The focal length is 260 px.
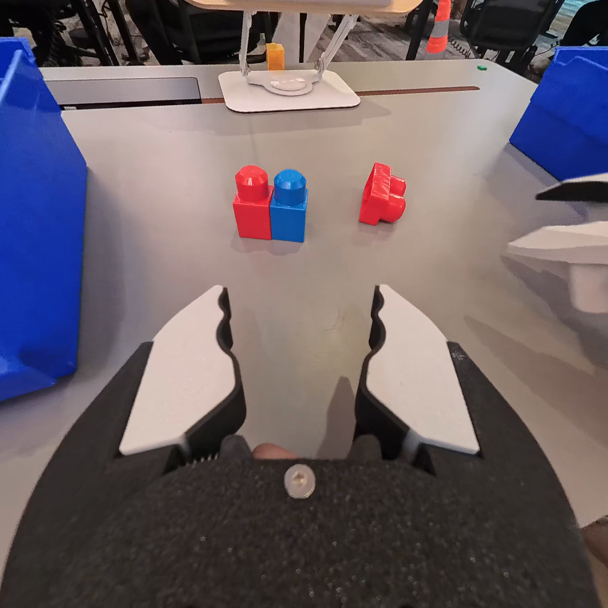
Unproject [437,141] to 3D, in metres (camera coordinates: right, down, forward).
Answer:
(0.200, -0.243, 0.381)

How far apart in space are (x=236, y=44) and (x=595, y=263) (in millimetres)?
1836

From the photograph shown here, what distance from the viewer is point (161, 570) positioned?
39 mm

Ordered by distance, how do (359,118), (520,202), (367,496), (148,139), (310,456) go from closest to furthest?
(367,496)
(310,456)
(520,202)
(148,139)
(359,118)

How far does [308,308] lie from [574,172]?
390mm

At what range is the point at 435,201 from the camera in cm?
30.0

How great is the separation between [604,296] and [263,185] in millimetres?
245

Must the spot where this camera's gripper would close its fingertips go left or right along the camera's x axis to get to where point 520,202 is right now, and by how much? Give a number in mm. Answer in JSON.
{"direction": "right", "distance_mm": 262}

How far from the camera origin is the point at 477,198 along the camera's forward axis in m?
0.308

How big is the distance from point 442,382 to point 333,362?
0.116 metres

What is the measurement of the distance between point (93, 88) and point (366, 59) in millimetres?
3598

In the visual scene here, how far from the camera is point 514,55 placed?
2.464m

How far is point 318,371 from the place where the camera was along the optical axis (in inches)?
7.17

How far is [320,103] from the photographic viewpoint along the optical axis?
1.389 feet

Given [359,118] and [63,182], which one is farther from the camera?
[359,118]

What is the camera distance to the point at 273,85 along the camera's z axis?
0.432 meters

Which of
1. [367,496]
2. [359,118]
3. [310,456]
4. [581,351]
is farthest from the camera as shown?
[359,118]

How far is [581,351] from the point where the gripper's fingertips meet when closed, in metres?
0.233

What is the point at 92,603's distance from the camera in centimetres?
3.6

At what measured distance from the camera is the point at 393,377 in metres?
0.075

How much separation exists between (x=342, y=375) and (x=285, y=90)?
0.481 meters

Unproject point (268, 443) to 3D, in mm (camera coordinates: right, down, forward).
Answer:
(-22, 85, 155)

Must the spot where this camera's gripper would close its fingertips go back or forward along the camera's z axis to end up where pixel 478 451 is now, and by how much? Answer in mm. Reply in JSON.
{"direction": "back", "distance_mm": 85}

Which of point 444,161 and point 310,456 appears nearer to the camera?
point 310,456

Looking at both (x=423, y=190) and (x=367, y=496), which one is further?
(x=423, y=190)

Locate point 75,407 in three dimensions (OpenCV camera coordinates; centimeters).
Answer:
(-14.3, 6.5, 16.0)

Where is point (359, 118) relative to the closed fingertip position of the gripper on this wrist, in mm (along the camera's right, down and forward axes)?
(90, -289, 266)
